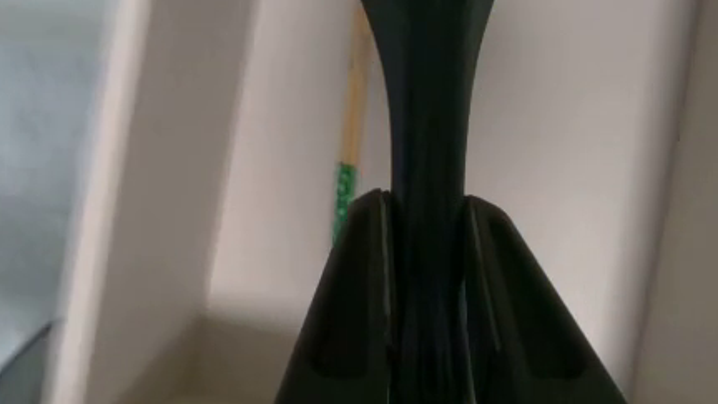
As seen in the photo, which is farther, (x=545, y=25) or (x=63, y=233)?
(x=63, y=233)

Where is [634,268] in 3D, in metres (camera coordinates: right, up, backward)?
(0.189, -0.046, -0.362)

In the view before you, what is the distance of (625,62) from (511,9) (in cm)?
8.7

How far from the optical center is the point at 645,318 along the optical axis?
0.356m

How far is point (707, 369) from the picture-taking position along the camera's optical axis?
0.873 feet

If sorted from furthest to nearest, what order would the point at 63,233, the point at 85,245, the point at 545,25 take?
1. the point at 63,233
2. the point at 545,25
3. the point at 85,245

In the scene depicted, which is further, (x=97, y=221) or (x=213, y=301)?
(x=213, y=301)

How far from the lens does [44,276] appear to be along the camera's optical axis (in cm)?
89.4

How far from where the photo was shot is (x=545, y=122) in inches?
14.83

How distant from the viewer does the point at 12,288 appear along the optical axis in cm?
90.7

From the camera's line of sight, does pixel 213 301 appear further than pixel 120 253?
Yes

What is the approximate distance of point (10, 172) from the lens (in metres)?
0.908

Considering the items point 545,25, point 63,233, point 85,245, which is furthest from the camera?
point 63,233

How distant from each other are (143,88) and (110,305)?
0.122 metres

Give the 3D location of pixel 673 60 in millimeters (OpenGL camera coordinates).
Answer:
(212, 95, -359)

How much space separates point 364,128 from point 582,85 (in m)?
0.156

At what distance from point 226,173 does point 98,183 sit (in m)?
0.133

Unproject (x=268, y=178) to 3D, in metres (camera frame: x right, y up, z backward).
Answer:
(-0.068, 0.017, -0.418)

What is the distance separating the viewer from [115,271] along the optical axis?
30.8cm

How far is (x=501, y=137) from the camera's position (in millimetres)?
383

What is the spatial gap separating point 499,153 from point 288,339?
20.9 centimetres

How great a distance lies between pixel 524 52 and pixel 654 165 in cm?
11.8

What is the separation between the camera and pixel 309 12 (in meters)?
0.415
